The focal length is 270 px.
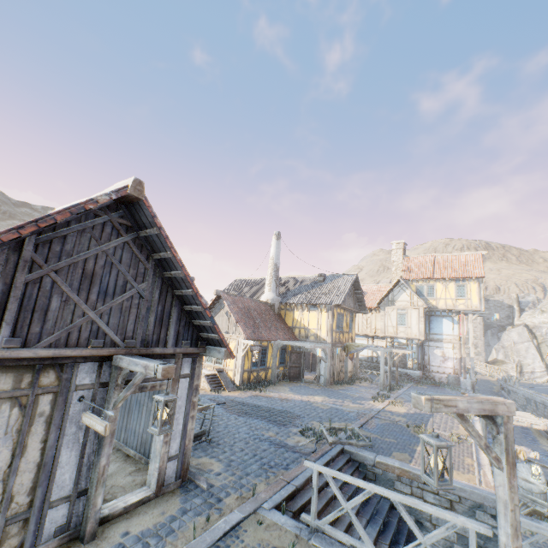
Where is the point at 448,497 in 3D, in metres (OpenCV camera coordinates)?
(4.85, 6.20, 7.62)

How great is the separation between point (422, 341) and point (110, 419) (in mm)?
27736

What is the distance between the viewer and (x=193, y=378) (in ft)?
22.0

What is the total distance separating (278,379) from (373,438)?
9863mm

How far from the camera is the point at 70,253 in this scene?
4492mm

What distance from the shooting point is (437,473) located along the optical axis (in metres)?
3.43

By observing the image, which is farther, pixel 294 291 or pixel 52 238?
pixel 294 291

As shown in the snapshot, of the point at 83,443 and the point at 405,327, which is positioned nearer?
the point at 83,443

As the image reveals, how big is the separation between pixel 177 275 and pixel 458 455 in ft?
36.8

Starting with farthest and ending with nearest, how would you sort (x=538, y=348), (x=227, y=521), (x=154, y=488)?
(x=538, y=348), (x=154, y=488), (x=227, y=521)

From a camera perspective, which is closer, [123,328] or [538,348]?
[123,328]

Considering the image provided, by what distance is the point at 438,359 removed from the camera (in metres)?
26.0

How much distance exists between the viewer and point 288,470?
7438 millimetres

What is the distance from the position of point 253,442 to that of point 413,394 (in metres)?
6.94

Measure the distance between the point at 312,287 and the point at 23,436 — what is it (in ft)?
68.2

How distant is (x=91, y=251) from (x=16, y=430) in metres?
2.87

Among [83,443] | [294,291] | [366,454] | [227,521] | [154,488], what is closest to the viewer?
[83,443]

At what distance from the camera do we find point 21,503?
4090mm

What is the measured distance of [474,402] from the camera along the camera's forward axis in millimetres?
3863

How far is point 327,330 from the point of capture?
2061 cm

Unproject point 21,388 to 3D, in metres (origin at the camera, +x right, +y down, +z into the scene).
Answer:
(-3.80, 1.72, 4.13)

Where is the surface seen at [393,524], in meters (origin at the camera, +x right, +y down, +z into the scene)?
(3.30, 6.92, 7.57)

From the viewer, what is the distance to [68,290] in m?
4.43
